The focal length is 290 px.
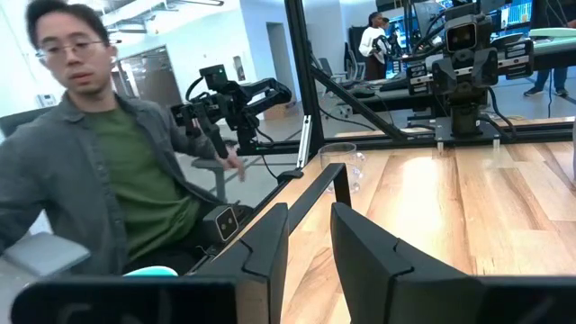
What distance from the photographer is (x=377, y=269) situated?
0.221 ft

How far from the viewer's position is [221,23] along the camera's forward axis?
4.582m

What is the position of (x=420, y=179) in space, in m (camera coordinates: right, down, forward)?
(0.253, 0.030, 0.555)

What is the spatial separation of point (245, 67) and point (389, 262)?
199.12 inches

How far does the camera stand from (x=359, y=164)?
68.1cm

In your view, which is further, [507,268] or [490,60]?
[490,60]

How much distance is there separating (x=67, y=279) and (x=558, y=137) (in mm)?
839

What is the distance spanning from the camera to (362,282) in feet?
0.253

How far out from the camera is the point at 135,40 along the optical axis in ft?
14.385

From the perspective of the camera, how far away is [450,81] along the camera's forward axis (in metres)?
0.484

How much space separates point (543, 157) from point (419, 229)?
34.2 cm

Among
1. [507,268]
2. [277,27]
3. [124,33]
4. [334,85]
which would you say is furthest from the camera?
[277,27]

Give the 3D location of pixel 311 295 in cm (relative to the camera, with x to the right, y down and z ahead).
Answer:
(2.8, 15.0, 33.3)

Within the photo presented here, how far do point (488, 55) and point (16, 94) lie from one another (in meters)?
3.264

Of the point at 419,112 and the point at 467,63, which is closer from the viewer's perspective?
the point at 467,63

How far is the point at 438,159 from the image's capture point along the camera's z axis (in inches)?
24.66

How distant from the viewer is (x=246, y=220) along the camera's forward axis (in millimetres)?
534

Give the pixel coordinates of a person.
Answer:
(109, 171)
